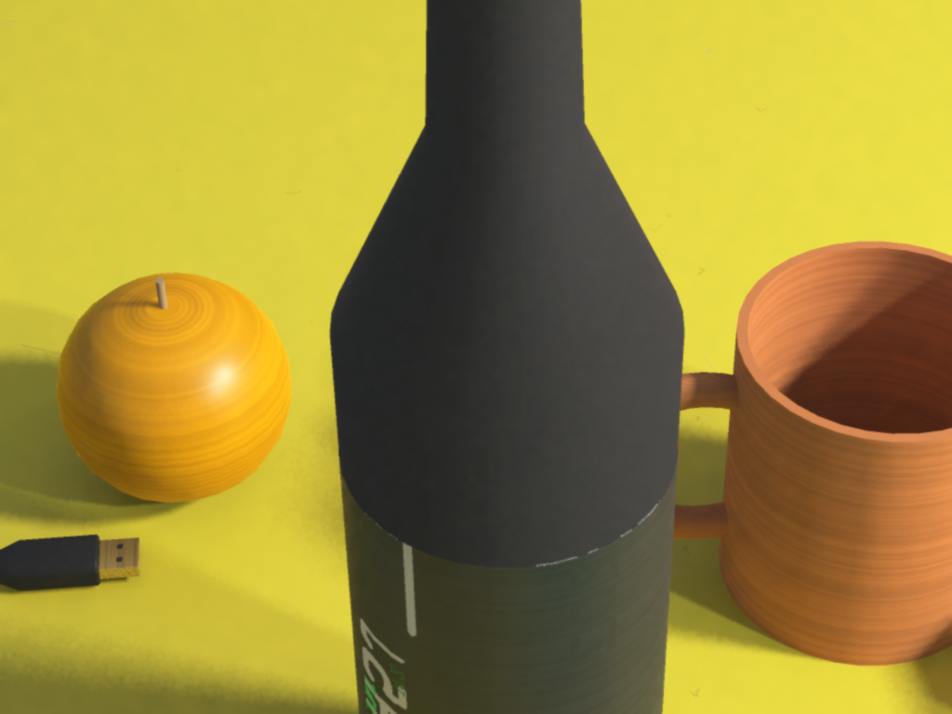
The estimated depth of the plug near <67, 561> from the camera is 68.7 centimeters.
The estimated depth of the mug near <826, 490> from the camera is 62.4 centimeters.
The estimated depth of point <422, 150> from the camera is 46.3 centimeters.
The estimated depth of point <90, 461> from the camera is 69.4 centimeters.
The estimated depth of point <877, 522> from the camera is 62.6 centimeters.
